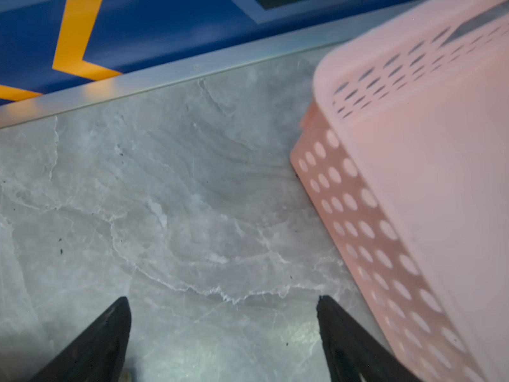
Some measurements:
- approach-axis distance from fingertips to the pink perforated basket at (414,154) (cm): 10
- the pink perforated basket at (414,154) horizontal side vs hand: right
